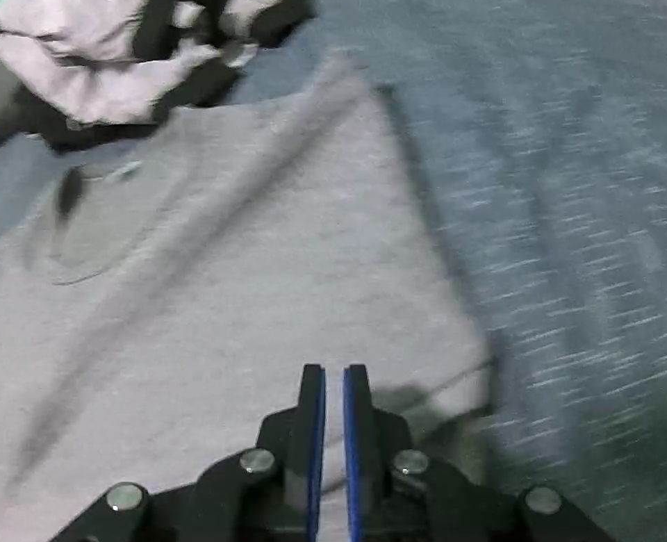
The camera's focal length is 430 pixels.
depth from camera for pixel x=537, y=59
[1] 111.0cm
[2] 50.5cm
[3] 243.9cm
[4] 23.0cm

[4] 23.0cm

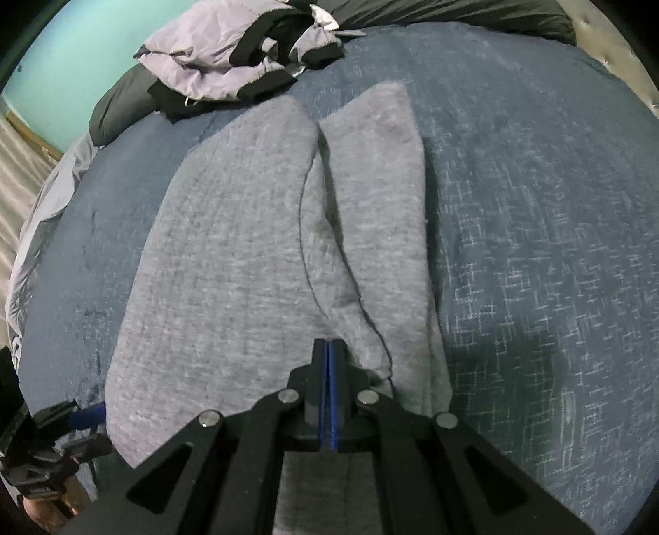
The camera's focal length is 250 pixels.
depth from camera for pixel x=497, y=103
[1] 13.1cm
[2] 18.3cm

[2] 18.3cm

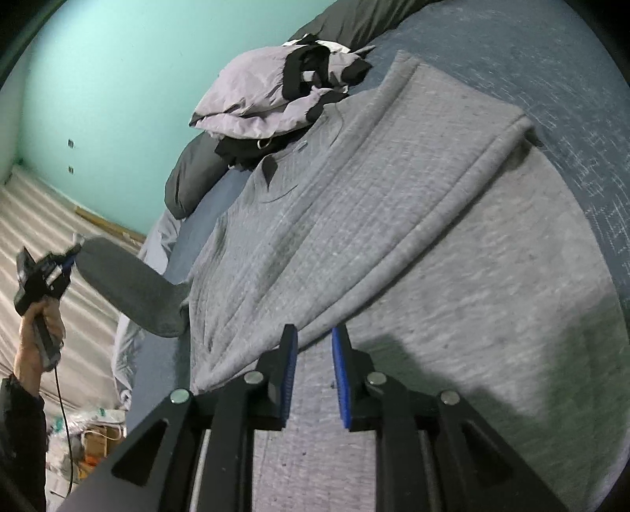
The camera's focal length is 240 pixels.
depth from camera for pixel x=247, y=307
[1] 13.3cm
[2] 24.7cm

[2] 24.7cm

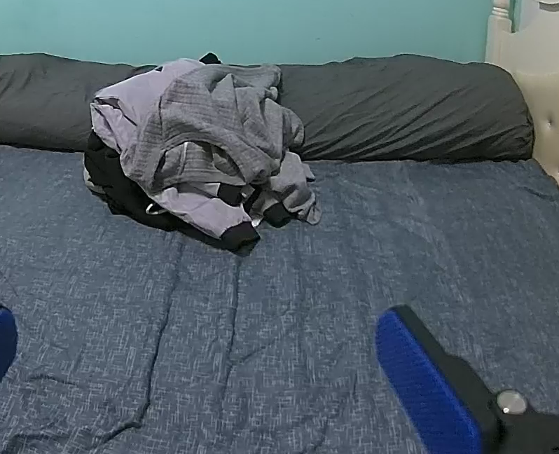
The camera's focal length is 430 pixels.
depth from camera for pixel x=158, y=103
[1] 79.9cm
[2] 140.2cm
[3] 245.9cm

[1] 79.9cm

